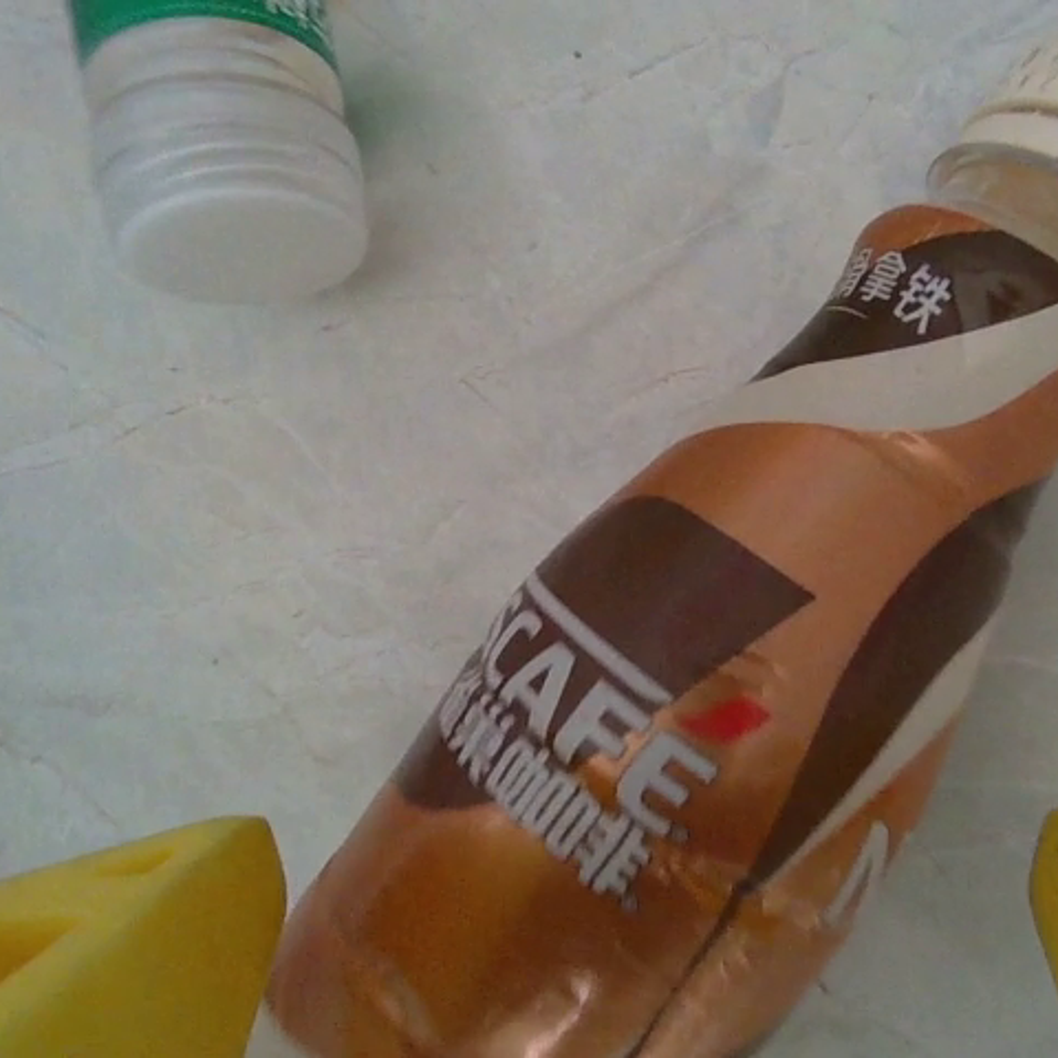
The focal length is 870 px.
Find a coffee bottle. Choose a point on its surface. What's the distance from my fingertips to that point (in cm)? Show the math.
Where the fingertips would meet: at (653, 858), depth: about 9.3 cm
Coffee bottle: at (761, 638), depth: about 8.9 cm
Forward = object depth - fingertip depth = 8.9 - 9.3 = -0.4 cm
Right of the fingertips: about 1.1 cm
Down from the fingertips: about -2.4 cm
Straight-line distance = sqrt(forward^2 + right^2 + down^2) = sqrt((-0.4)^2 + 1.1^2 + (-2.4)^2) = 2.7 cm
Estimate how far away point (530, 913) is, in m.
0.088
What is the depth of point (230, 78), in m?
0.128
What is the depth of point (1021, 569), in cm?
12.6
